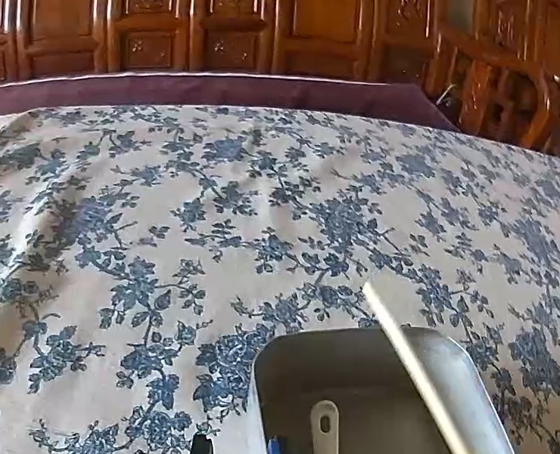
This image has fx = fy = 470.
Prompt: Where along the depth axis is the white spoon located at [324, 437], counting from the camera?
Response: I'd estimate 226 mm.

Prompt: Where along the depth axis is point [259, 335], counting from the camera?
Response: I'd estimate 301 mm.

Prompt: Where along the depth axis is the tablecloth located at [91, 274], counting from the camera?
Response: I'd estimate 330 mm.

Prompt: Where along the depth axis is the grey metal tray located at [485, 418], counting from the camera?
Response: I'd estimate 210 mm.

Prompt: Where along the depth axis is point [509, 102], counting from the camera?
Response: I'd estimate 904 mm.

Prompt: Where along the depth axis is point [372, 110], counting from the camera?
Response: I'd estimate 1052 mm.

